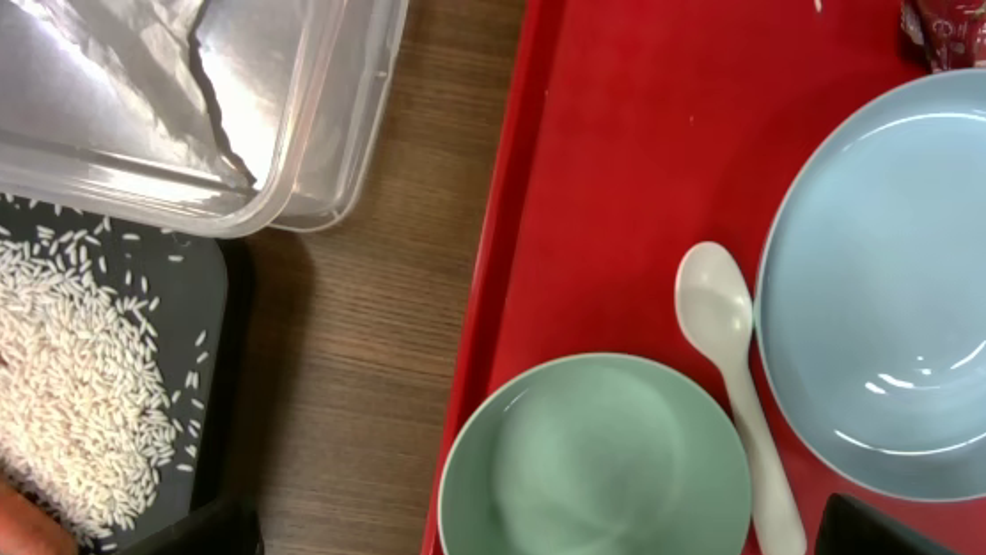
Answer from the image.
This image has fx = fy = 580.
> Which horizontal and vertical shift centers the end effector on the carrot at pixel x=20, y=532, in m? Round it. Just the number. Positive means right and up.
(-0.21, -0.11)
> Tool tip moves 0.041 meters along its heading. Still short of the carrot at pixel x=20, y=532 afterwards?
Yes.
